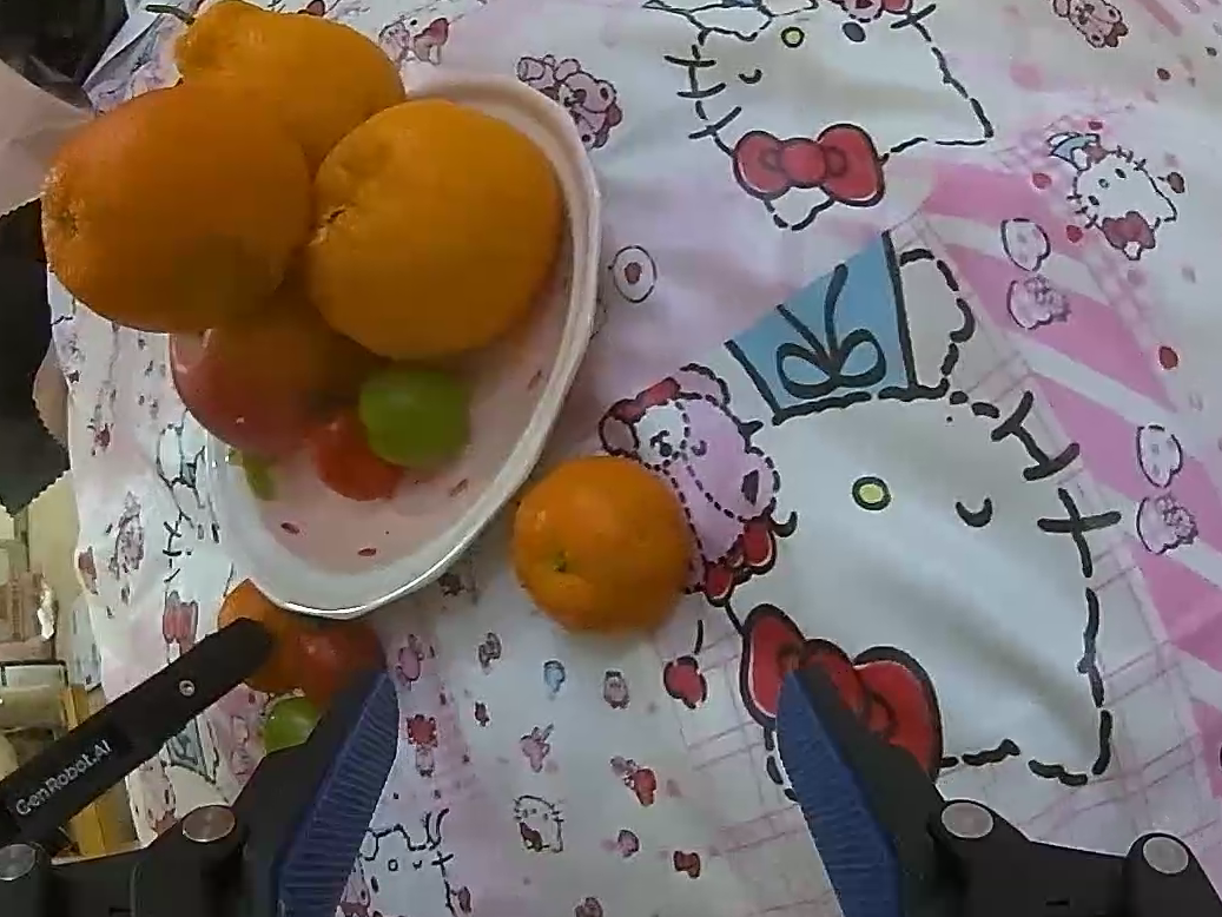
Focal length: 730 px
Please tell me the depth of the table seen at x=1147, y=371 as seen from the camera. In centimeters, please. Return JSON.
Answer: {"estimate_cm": 12.0}
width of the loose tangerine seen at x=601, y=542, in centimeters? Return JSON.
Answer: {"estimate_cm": 4.6}
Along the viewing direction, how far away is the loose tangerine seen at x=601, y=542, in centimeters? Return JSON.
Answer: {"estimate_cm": 16.8}
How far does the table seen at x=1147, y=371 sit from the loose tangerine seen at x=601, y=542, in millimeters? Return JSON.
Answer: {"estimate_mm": 131}
